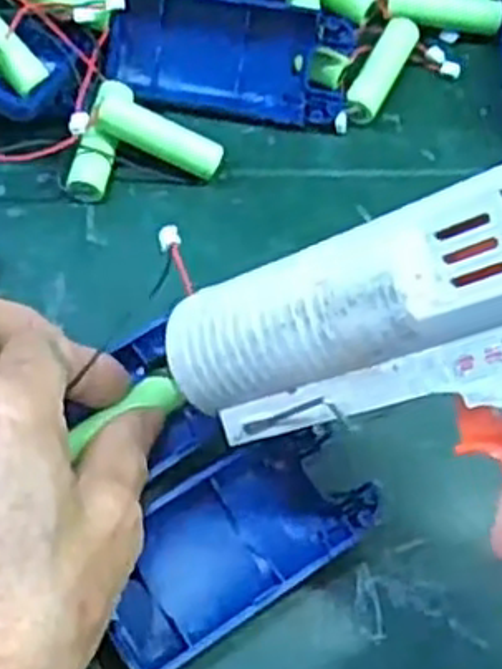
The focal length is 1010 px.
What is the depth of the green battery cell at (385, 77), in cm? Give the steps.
Endpoints: (410, 19), (351, 121)
True span ~ 4.9 cm
Span in pixels = sqrt((410 - 351)**2 + (121 - 19)**2) = 118 px
Depth = focal length * true span / span in pixels = 1010 * 4.9 / 118 = 41.9 cm
